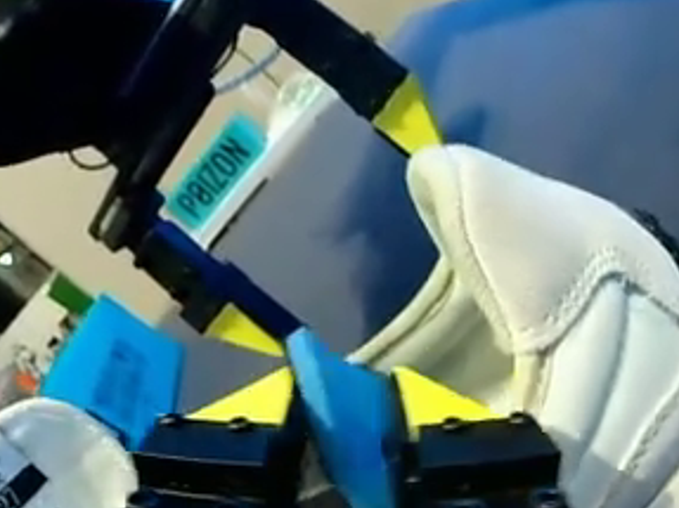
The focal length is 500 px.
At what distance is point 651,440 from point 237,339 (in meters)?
0.150

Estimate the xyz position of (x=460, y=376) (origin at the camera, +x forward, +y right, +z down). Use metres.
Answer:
(0.147, 0.036, 0.038)

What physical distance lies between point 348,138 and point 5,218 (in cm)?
233.4

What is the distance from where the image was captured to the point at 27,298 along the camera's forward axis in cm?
571.6

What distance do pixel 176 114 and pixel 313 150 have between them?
0.641 m

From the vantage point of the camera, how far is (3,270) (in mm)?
5564

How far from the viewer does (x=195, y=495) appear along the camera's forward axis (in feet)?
0.242

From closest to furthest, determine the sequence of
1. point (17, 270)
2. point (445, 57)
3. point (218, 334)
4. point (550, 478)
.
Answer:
point (550, 478) < point (218, 334) < point (445, 57) < point (17, 270)

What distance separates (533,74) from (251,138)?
1.446 m

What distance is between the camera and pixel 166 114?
17.2 cm

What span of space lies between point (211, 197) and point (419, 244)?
1.495 m

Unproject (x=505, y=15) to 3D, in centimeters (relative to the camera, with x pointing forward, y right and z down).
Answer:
(47.0, 17.9, -25.1)

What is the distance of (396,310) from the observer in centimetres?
31.6

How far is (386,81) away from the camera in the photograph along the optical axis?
0.149 m

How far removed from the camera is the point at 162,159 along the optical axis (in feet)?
0.600

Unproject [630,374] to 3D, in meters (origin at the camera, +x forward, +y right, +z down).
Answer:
(0.082, 0.055, 0.025)

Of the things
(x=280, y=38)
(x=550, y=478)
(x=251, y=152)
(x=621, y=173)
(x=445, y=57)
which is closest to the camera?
(x=550, y=478)

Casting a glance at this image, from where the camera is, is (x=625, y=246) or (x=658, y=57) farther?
(x=658, y=57)

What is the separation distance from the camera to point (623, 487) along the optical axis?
0.083 m

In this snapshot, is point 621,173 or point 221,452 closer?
point 221,452

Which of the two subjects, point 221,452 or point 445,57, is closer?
point 221,452

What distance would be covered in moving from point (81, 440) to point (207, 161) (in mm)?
1655

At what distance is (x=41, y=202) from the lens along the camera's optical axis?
2.190 meters
